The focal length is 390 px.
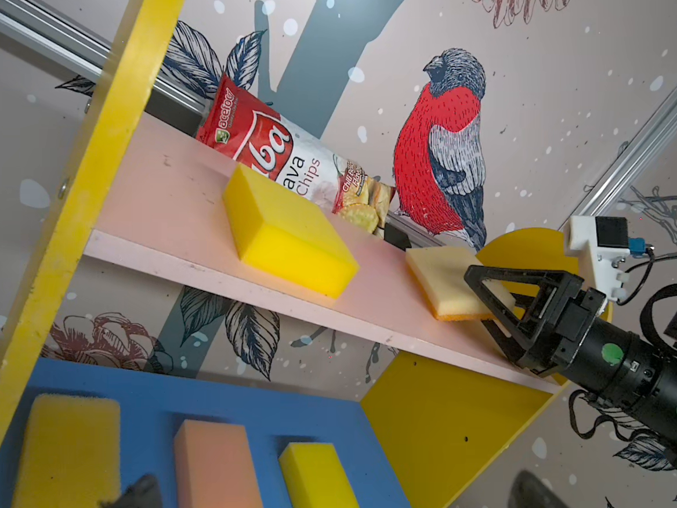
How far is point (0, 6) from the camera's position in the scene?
1.077 feet

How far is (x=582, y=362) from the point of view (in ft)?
1.05

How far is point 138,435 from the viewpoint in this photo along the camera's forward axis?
39.2 cm

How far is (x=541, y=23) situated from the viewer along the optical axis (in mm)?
593

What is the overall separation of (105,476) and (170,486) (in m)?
0.07

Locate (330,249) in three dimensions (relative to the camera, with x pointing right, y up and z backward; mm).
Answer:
(-5, 2, -241)

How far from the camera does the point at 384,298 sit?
320mm

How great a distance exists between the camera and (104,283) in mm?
530

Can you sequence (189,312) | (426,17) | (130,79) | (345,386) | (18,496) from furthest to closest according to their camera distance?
(345,386)
(189,312)
(426,17)
(18,496)
(130,79)

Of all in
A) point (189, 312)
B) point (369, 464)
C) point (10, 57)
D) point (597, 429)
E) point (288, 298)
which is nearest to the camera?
point (288, 298)

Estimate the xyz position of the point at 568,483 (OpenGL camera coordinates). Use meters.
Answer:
(0.416, -0.390, -0.705)

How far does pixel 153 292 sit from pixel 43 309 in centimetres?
42.5

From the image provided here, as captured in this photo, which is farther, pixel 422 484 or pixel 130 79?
pixel 422 484

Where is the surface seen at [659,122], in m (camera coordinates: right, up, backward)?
(0.608, 0.231, -0.754)

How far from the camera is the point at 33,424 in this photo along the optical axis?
317 mm

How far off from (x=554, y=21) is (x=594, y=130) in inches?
9.00

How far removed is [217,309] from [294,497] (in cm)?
29.8

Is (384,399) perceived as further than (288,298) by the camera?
Yes

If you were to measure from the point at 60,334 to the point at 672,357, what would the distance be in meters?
0.69

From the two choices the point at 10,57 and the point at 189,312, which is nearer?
the point at 10,57

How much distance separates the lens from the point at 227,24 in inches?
17.50

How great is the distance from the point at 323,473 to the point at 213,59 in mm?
469

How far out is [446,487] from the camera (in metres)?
0.52
